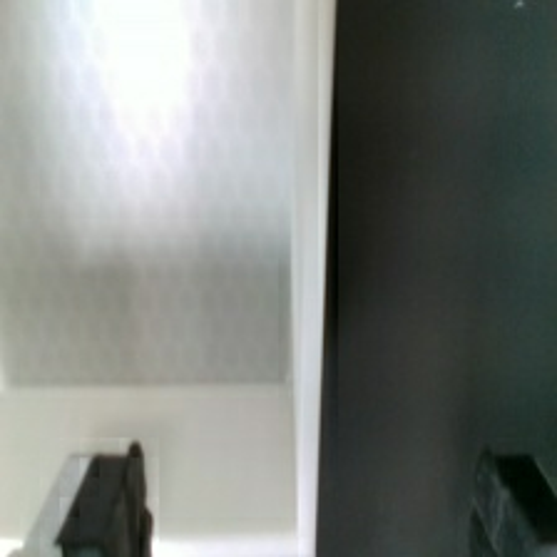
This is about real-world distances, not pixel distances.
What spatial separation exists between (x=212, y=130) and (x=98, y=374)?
63 mm

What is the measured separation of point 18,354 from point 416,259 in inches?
5.31

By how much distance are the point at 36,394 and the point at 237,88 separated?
92 mm

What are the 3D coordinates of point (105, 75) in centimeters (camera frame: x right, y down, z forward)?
(-5.1, -3.2, 11.4)

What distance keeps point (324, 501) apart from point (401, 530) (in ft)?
0.107

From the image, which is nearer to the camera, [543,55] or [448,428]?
[543,55]

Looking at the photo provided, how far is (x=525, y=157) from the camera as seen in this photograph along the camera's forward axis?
0.125 metres

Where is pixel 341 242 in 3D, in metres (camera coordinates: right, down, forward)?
(0.020, -0.006, 0.129)

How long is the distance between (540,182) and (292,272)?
8.2cm

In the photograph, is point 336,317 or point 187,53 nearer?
point 187,53

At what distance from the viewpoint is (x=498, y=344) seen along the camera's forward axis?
0.140 metres

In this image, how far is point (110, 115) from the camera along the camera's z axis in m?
0.117

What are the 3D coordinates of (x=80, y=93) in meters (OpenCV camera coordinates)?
(-0.059, -0.030, 0.115)

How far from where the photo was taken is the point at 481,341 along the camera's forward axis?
13.9 cm

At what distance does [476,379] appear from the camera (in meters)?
0.142

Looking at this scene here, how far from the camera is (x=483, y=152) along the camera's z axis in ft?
0.407

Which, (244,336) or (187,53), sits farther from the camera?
(244,336)

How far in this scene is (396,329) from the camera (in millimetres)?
137

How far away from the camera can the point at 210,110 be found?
0.386 ft

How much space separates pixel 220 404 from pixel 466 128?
0.313ft

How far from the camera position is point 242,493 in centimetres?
12.9
